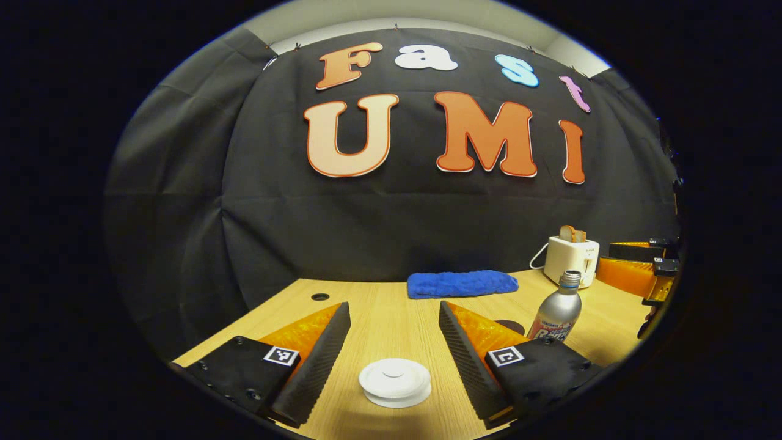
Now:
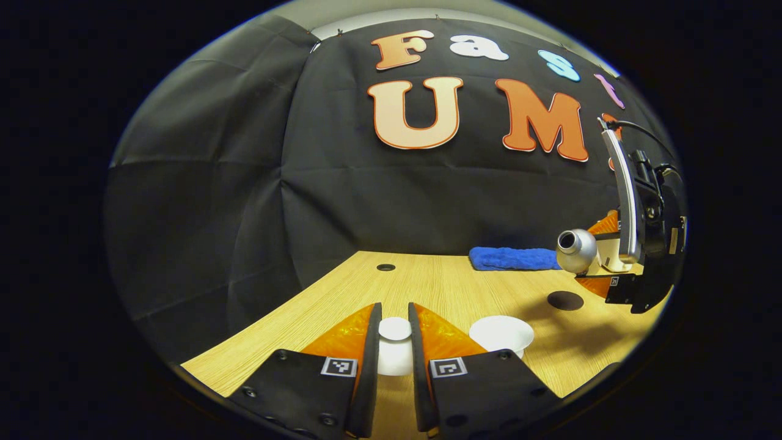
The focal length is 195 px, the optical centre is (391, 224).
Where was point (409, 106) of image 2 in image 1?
[342, 130]
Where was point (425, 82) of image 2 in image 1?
[360, 101]
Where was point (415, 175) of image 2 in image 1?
[345, 203]
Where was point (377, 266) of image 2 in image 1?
[312, 296]
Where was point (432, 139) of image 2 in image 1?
[362, 165]
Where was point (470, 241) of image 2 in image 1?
[409, 267]
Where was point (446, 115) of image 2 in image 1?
[377, 138]
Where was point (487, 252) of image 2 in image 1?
[424, 280]
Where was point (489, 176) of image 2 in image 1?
[422, 201]
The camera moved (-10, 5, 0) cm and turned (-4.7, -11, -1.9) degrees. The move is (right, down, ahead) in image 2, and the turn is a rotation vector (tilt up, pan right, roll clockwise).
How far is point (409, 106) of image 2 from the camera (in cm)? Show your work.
Match in image 1: (342, 130)
Lens distortion: too large to triangulate
Depth by eye ≈ 52.5 cm
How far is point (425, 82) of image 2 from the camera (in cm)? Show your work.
Match in image 1: (360, 101)
Lens distortion: too large to triangulate
Depth by eye ≈ 47.6 cm
